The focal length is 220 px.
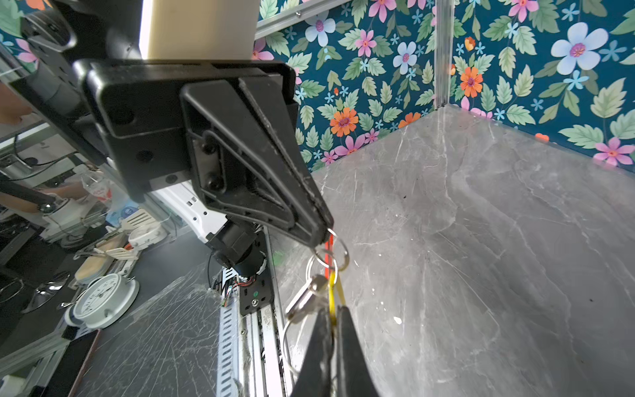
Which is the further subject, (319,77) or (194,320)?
(319,77)

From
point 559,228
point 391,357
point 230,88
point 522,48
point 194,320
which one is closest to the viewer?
point 230,88

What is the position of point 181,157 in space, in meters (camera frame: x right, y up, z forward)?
(-0.076, 0.016, 0.112)

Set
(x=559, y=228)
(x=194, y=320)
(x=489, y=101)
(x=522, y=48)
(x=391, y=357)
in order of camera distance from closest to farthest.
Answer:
(x=391, y=357) → (x=559, y=228) → (x=194, y=320) → (x=522, y=48) → (x=489, y=101)

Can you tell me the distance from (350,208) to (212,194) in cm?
47.5

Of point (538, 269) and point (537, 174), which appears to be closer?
point (538, 269)

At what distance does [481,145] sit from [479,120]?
13.1 centimetres

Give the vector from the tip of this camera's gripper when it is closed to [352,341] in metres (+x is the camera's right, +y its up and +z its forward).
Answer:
(0.007, 0.005, -0.021)

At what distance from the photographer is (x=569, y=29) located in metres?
0.449

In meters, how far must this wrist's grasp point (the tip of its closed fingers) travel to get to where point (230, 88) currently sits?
0.104

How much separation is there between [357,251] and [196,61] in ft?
1.424

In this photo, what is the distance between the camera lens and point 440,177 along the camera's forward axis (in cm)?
56.2

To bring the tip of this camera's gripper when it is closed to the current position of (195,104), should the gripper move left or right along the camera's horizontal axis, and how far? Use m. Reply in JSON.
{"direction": "left", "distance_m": 0.054}

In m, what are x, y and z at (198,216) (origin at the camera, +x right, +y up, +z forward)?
(-0.238, -0.041, 0.395)

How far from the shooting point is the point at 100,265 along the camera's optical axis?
2.130 feet

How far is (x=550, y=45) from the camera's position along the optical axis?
486 millimetres

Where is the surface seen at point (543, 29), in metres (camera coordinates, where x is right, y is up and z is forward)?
(0.461, 0.332, 0.486)

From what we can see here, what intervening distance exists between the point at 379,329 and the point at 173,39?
415 mm

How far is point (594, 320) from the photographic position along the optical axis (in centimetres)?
30.1

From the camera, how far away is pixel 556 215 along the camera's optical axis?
1.357 feet

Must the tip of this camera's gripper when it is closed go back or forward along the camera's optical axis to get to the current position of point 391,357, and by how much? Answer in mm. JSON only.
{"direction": "forward", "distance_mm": 245}

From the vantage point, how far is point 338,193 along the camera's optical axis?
63.4cm

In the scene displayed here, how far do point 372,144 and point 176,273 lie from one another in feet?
2.201

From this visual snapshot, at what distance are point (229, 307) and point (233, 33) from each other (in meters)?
0.501

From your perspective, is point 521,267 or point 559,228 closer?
point 521,267

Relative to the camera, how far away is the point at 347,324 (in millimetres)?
80

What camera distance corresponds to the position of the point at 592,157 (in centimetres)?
49.1
